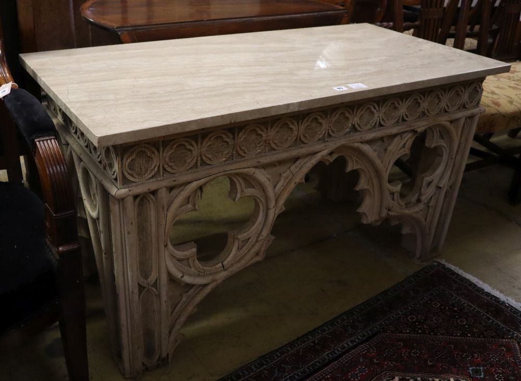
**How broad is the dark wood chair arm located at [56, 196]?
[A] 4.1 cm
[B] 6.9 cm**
B

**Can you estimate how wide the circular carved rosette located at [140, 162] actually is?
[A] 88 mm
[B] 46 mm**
A

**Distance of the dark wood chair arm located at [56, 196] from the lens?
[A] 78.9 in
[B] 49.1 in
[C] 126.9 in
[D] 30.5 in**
A

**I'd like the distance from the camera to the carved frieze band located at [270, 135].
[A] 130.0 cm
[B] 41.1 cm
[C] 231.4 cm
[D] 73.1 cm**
C

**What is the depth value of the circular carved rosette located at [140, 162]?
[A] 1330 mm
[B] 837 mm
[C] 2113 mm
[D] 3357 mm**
C

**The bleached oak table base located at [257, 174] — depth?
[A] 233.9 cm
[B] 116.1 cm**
A

